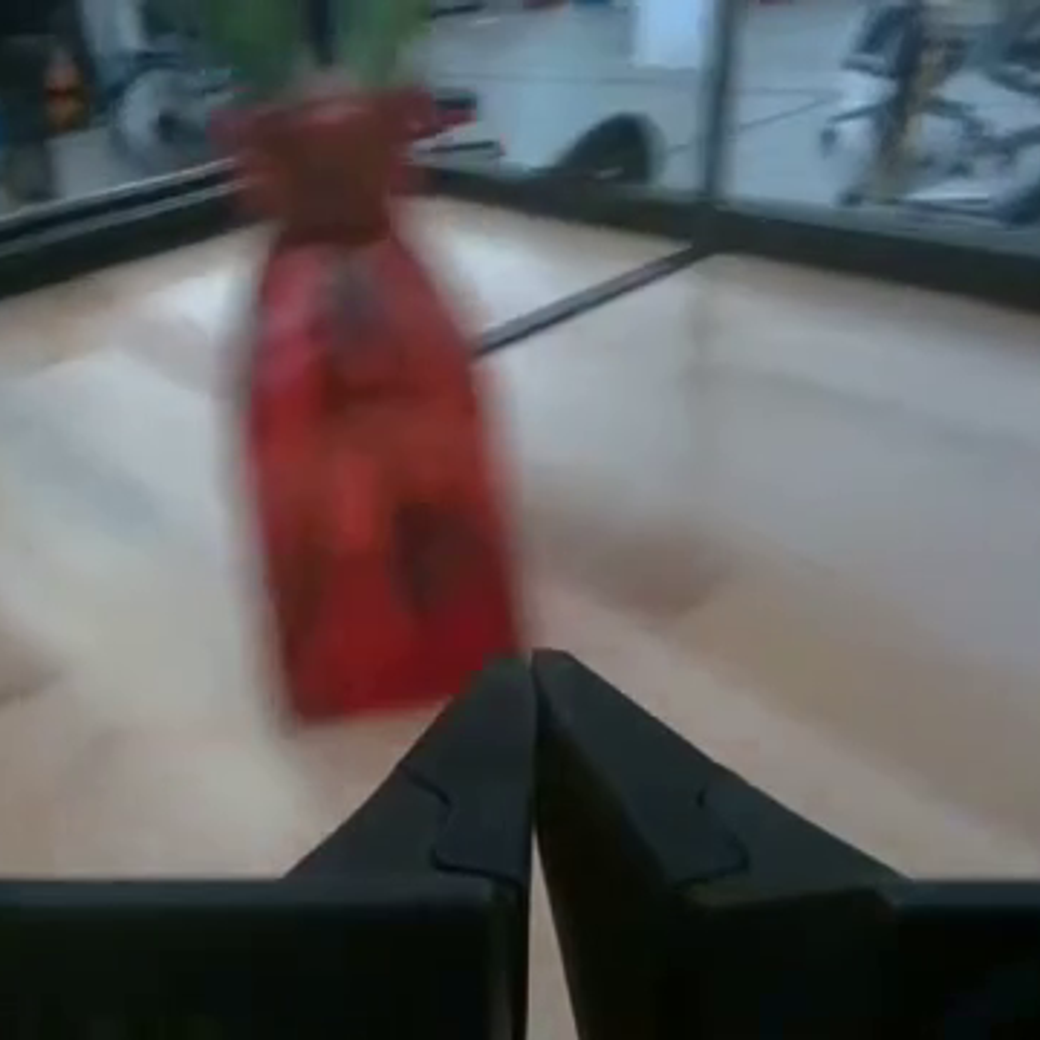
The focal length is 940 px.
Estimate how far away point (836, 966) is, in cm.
4.0
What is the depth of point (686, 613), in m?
0.201
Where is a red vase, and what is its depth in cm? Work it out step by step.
Location: (374, 481)
Edges: (313, 99), (408, 702)
Apparent size = sqrt((408 - 313)^2 + (702 - 99)^2) = 610 px
Actual size: about 10.6 cm
Distance from the camera = focal length * actual size / apparent size = 940 * 10.6 / 610 = 16.3 cm
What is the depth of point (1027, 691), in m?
0.173
